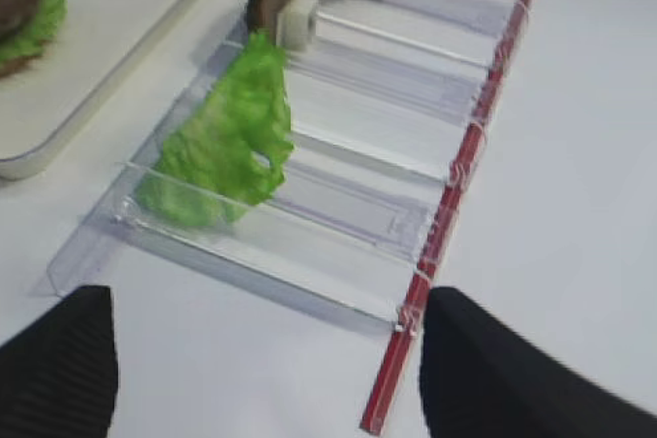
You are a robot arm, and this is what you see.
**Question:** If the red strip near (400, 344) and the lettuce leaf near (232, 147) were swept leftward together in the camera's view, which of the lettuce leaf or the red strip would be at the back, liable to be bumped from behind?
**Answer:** the red strip

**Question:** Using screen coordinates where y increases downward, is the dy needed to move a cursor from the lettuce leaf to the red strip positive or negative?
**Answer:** positive

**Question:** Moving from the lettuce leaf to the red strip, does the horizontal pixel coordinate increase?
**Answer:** yes

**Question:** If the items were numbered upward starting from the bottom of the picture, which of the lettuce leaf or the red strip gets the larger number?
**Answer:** the lettuce leaf

